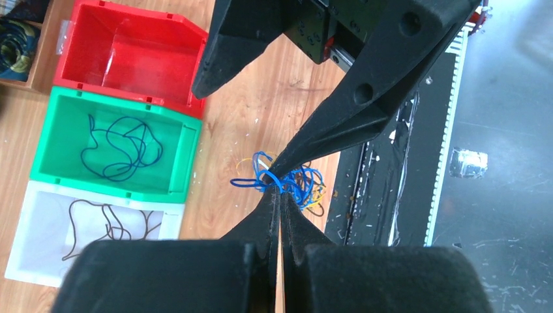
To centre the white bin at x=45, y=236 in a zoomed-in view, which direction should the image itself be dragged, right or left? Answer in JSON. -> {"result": "right"}
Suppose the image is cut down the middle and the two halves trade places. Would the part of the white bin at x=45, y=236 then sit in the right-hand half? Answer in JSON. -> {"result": "yes"}
